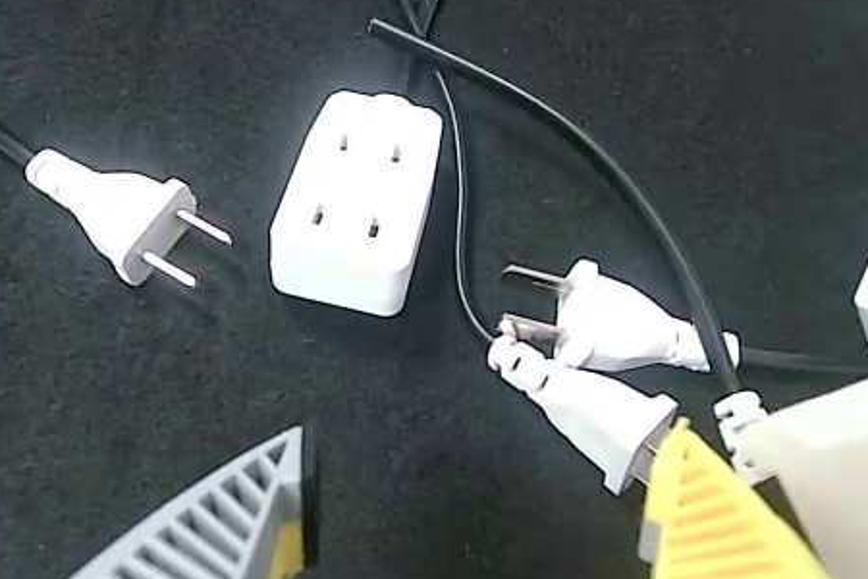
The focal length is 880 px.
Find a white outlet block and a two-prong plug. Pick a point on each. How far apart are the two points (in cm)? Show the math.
White outlet block: pixel (350, 219), depth ≈ 18.1 cm
Two-prong plug: pixel (135, 215), depth ≈ 19.1 cm
Difference across the image ≈ 4.7 cm
Depth difference = 19.1 - 18.1 = 1.0 cm
Total distance = √(difference across the image² + depth difference²) = √(4.7² + 1.0²) = 4.8 cm
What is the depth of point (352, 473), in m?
0.18
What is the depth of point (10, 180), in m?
0.21
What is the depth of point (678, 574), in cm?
8.9
